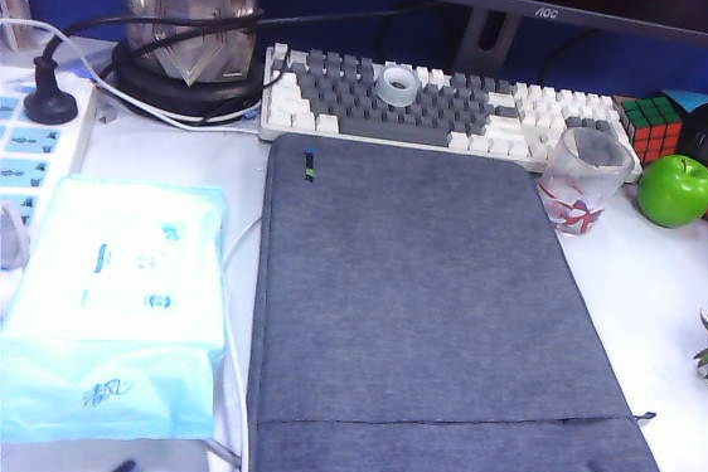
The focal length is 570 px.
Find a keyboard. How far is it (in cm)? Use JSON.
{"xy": [323, 93], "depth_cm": 60.8}
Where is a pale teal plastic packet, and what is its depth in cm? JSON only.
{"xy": [114, 332], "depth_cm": 33.3}
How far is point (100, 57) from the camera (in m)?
0.61
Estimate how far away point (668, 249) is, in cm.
63.3
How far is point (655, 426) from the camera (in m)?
0.45
